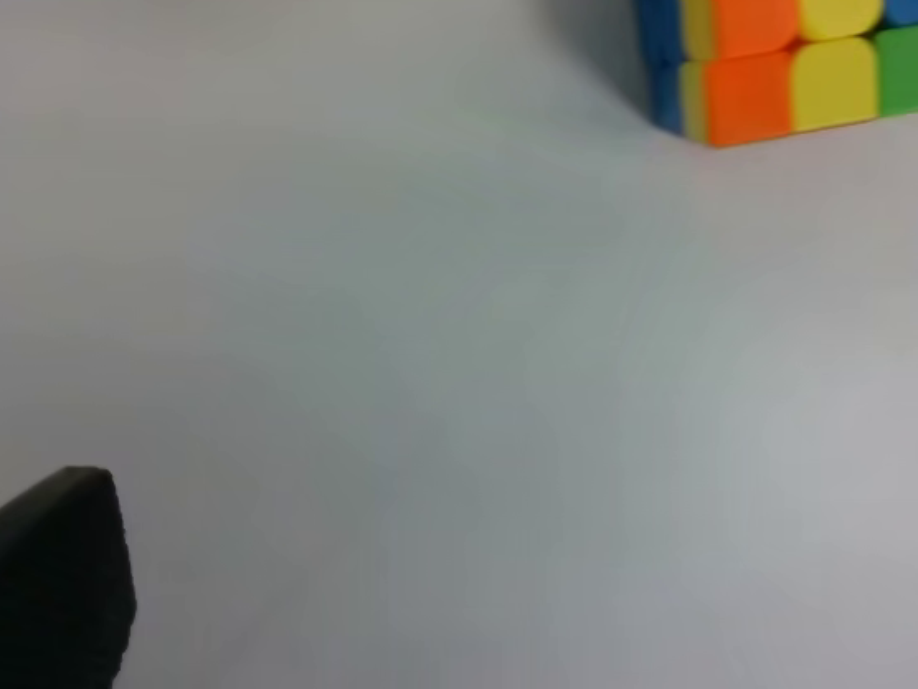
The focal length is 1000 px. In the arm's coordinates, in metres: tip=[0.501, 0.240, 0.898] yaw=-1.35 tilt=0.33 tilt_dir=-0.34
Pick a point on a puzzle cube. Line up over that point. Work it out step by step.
Puzzle cube: pixel (813, 7)
Spot straight below the gripper: (416, 324)
Error right in the picture ~ 0.082 m
Error up in the picture ~ 0.073 m
Picture right, in the arm's axes = (cos(yaw), sin(yaw)) = (cos(-1.35), sin(-1.35)) = (0.219, -0.976)
Picture up, in the arm's axes = (-sin(yaw), cos(yaw)) = (0.976, 0.219)
Move = error right * picture right + error up * picture up = 0.082 * (0.219, -0.976) + 0.073 * (0.976, 0.219) = (0.089, -0.064) m
Target = tip + move = (0.501, 0.240) + (0.089, -0.064) = (0.590, 0.176) m
Distance to move = sqrt(0.089**2 + (-0.064)**2) = 0.110 m
Lined up before the move (within 0.02 m)? 0.110 >= 0.02, so no
